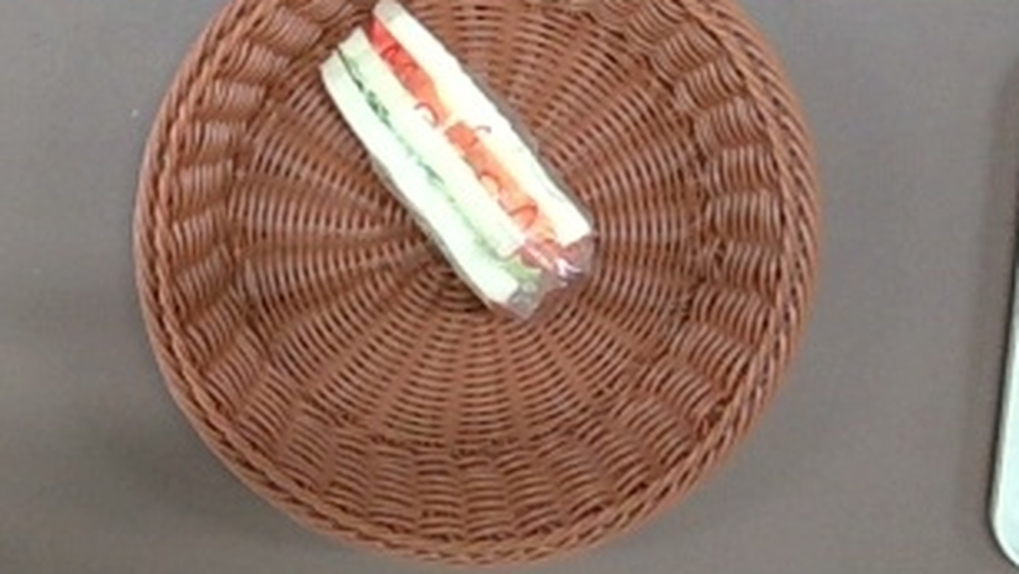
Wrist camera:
the plastic-wrapped sandwich at <453, 157> real width: 2 in
the plastic-wrapped sandwich at <453, 157> distance from the reddish-brown wicker basket at <416, 423>: 6 in
camera range to the plastic-wrapped sandwich at <453, 157>: 20 in
